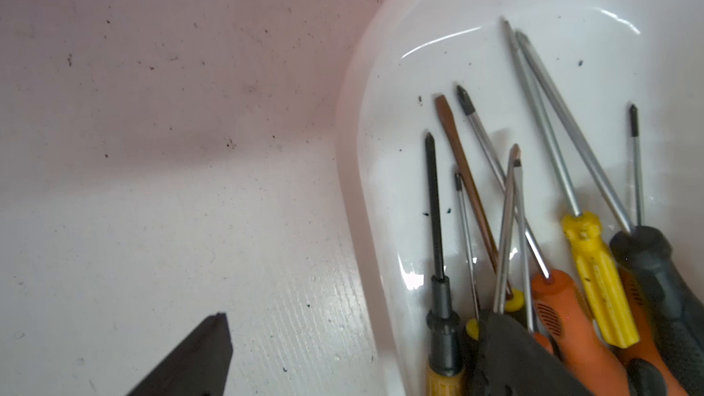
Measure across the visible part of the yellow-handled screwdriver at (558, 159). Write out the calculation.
True size ≈ 14.6 cm
Opposite edges: (516, 37), (624, 348)
Apparent size = √((624 - 516)² + (348 - 37)²) = 329 px
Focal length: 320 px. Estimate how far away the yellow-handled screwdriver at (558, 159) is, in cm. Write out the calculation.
Depth = focal length × true size / apparent size = 320 × 14.6 / 329 = 14.2 cm
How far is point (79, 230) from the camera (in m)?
0.145
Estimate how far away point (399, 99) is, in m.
0.145
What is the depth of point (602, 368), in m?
0.152
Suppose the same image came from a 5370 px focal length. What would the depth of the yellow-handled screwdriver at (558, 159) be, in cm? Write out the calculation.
Depth = focal length × true size / apparent size = 5370 × 14.6 / 329 = 238.3 cm
